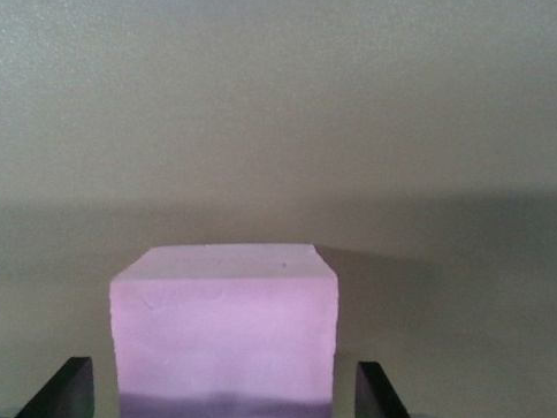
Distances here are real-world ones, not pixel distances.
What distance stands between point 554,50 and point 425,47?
4.7cm

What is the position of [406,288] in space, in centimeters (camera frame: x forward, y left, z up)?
(18.1, -5.1, -3.2)

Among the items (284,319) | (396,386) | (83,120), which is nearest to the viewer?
(284,319)

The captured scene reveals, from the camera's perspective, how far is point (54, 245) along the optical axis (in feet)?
0.565

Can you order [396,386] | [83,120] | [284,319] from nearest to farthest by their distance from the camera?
1. [284,319]
2. [83,120]
3. [396,386]

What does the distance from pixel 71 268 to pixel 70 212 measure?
0.023m

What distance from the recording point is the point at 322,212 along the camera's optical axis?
0.173 meters

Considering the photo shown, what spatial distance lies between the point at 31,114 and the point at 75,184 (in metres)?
0.030

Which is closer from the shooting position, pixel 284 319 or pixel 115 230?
pixel 284 319

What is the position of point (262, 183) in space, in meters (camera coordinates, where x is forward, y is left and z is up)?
(0.169, 0.006, 0.010)

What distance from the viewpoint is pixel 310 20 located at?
16.0 cm

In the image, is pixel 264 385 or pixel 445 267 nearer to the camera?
pixel 264 385

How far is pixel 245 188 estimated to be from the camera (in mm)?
169

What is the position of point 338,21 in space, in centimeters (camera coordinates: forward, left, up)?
(16.1, -2.1, 6.7)

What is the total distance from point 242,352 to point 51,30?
13.2cm

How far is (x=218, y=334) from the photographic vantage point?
0.118 metres

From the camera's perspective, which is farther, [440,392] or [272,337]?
[440,392]

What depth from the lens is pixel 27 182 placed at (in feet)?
0.548

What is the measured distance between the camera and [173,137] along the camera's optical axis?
0.165 metres

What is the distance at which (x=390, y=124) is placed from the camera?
0.168 metres

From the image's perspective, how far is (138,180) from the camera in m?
0.168

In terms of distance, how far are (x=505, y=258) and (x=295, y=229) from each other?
3.34 inches

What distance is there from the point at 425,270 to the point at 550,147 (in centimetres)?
6.5
